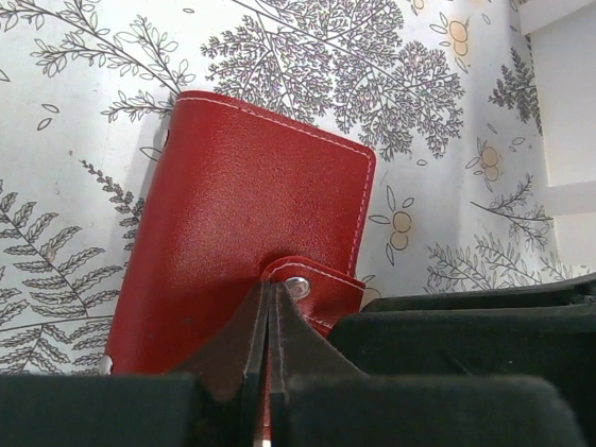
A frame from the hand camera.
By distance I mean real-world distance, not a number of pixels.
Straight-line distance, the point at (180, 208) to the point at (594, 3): 19.7 centimeters.
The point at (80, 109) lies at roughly 14.3 centimeters from the camera.
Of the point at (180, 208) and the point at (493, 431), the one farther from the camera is the point at (180, 208).
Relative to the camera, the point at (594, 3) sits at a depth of 20.3 centimeters.
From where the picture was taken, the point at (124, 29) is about 15.1 centimeters away.
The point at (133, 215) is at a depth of 14.8 centimeters.
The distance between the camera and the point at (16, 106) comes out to 13.5 centimeters.
